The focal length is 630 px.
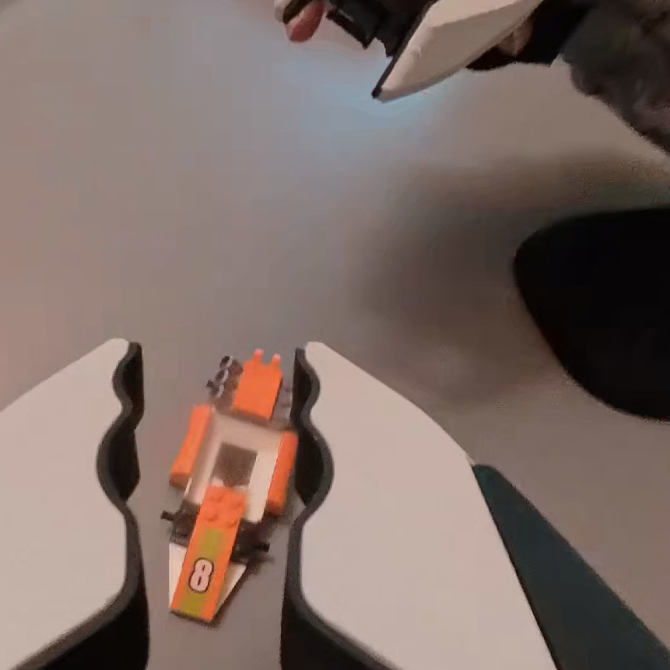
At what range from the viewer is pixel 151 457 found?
9.97 inches

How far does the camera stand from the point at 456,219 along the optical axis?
39.6 cm

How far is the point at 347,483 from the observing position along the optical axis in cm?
8.9

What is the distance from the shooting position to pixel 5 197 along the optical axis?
31.3 cm

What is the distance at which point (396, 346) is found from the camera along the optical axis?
1.070 ft

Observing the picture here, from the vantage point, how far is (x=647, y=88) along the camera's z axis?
1.152ft

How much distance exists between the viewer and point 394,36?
0.656 feet
